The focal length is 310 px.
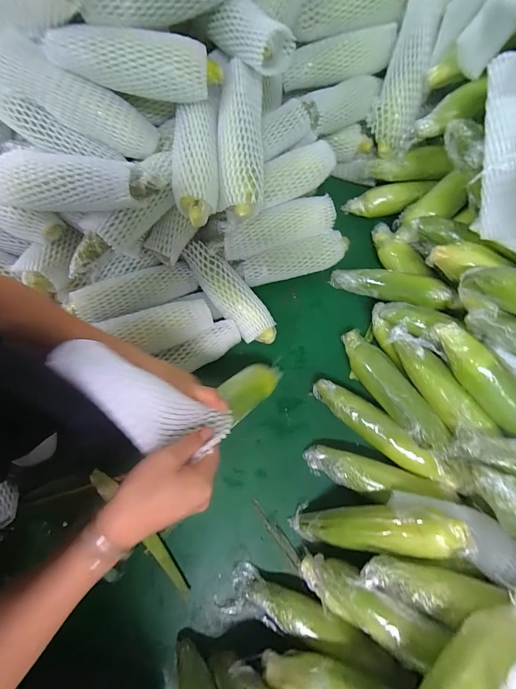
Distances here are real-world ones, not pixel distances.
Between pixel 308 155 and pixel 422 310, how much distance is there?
315 mm

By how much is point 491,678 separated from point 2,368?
64.8 cm

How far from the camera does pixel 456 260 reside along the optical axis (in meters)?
0.470

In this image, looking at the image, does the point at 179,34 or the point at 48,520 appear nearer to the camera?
the point at 179,34

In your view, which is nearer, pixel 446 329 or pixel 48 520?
pixel 446 329

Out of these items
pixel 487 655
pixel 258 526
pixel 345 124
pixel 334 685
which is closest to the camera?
pixel 487 655

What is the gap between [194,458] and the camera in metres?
0.323

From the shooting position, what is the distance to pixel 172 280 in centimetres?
53.3

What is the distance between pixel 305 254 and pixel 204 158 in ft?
0.778

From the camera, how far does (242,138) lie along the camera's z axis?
0.422m

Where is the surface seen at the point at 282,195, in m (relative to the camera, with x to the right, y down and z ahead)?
(0.042, -0.253, 0.515)

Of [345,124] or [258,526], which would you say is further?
[345,124]

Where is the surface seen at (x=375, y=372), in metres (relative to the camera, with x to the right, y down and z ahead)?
(0.188, 0.043, 0.506)

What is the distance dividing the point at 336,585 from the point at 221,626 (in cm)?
18.4

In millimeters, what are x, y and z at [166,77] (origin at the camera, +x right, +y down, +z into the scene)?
(-121, -352, 389)

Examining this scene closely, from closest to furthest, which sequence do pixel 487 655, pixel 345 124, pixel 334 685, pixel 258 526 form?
1. pixel 487 655
2. pixel 334 685
3. pixel 258 526
4. pixel 345 124

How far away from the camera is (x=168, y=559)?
47.8 cm

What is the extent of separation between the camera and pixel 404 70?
0.509 metres

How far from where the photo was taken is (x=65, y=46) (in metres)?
0.369

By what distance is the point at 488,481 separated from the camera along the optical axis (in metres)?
0.377

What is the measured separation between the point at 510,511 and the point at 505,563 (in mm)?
93

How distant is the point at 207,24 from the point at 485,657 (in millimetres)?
807

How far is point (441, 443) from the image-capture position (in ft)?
1.481
